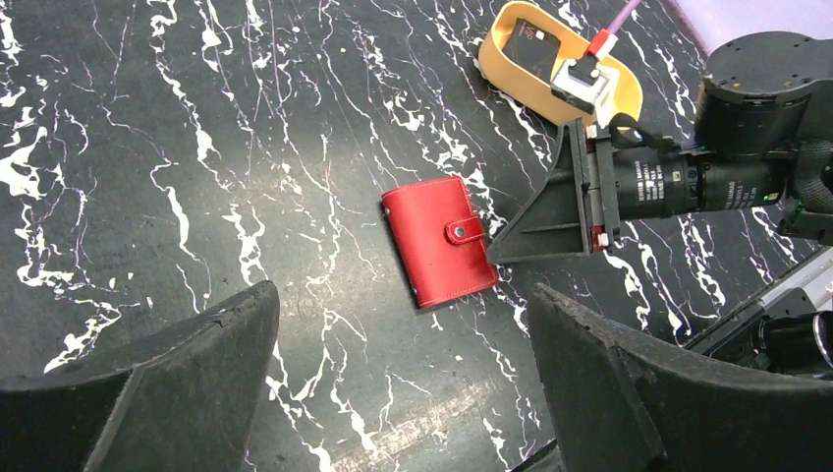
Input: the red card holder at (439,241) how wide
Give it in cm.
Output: 8.0 centimetres
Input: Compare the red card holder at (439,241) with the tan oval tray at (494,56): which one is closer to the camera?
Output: the red card holder
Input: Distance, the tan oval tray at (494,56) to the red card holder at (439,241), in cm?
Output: 21.2 centimetres
